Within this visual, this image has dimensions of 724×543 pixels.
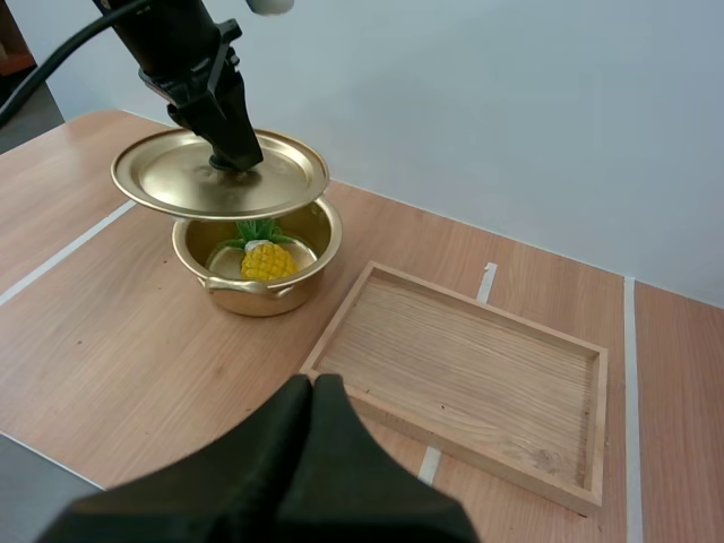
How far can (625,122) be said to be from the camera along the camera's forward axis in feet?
1.41

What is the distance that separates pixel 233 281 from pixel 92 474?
18.2cm

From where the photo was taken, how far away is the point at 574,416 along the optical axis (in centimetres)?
39.4

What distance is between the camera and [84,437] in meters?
0.35

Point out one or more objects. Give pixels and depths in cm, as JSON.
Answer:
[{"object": "tray", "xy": [464, 372], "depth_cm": 41.7}, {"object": "pineapple", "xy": [266, 260], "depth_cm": 43.0}]

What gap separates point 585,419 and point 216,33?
0.42 m

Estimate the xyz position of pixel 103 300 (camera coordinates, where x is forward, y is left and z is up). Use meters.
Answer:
(0.447, 0.268, -0.025)

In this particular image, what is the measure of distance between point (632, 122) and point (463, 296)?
23.9 centimetres

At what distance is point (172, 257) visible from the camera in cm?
49.6

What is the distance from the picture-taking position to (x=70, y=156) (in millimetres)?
606

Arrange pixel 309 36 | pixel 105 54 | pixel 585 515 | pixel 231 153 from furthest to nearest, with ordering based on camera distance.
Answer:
1. pixel 105 54
2. pixel 309 36
3. pixel 585 515
4. pixel 231 153

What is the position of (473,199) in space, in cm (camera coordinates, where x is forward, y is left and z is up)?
(55.8, -13.8, 9.7)

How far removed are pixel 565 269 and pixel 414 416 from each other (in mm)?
296

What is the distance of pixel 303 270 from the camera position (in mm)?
403

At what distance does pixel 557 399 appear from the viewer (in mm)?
404

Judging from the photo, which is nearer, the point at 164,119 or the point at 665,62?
the point at 665,62

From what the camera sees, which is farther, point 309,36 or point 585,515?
point 309,36

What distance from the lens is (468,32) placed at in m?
0.43
